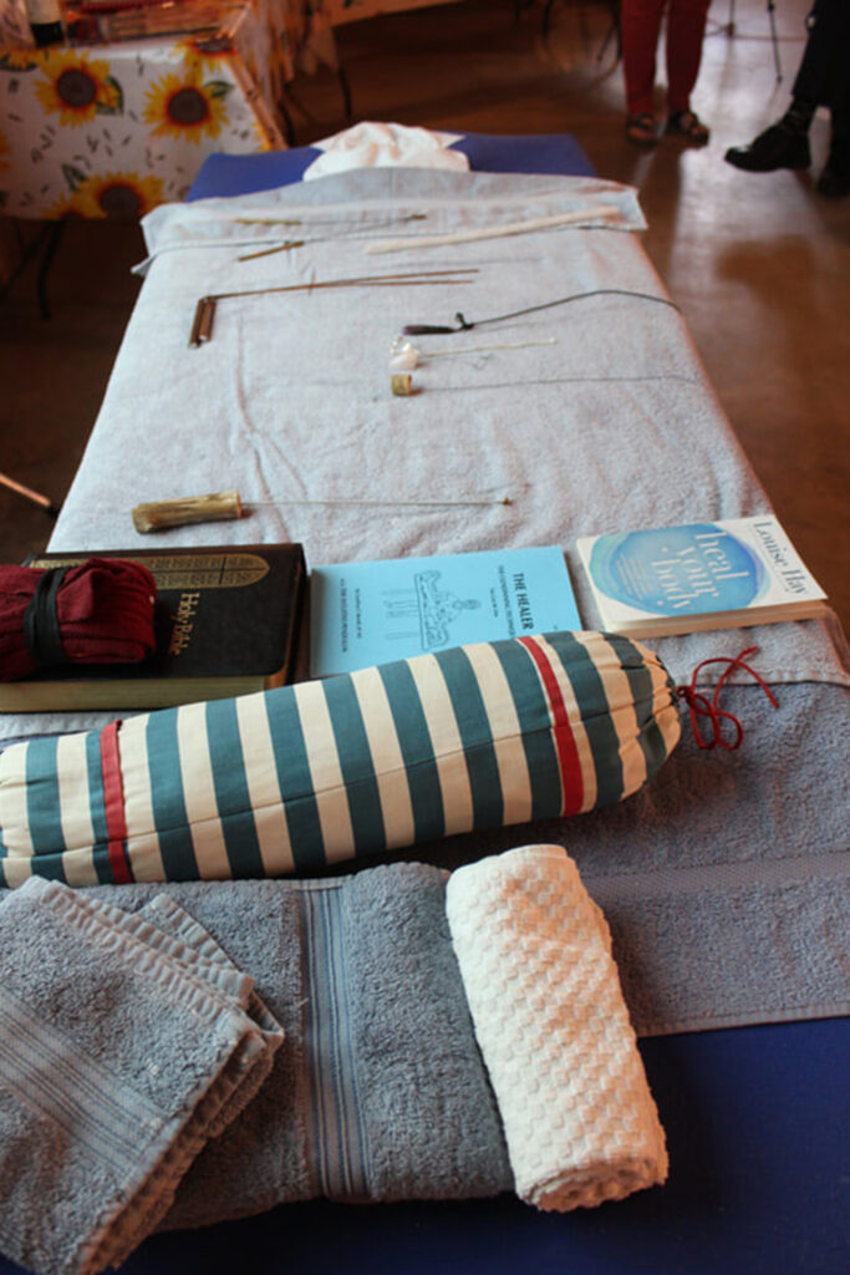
1. Quick one: depth of the wooden handled tool at 234,507 in centimetres?
about 110.6cm
2. How far does the camera sit from the blue booklet at 432,604 in centimetres?
about 102.7cm
3. From the camera, how far is the rolled white waffle towel at 553,1029 in centimetres?
about 70.4cm
4. Depth estimate for the white cloth at head of table at 385,150, please. Answer in centimetres.
about 170.4cm
5. Tell me how far into the scene the metal dowsing rod at 362,279 sits, measured from the camera. Answer in centimetres.
about 143.9cm
6. Quick one: depth of the spot at 619,550 in centimetres?
about 105.2cm
7. Would you say the spot at 91,1035 is behind the spot at 25,355, depth-wise, from the camera's view? Answer yes or no.
no
8. Depth estimate for the spot at 584,768, please. Answer in centimetres.
about 83.0cm
